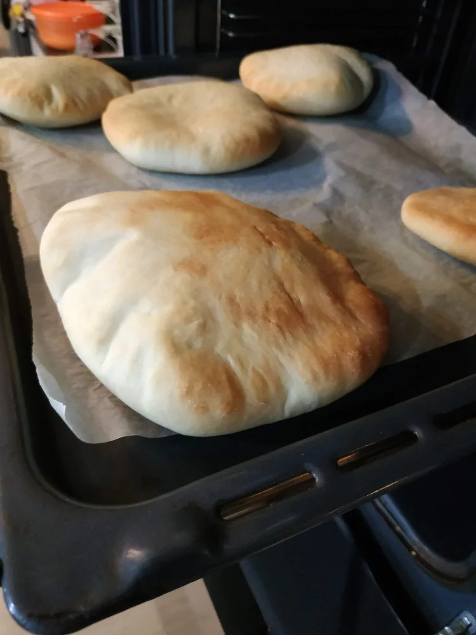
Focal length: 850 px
- the pita bread near [208, 308] major axis length (centimeters): 15.5
- the pita bread near [208, 308] depth value (centimeters): 36.1
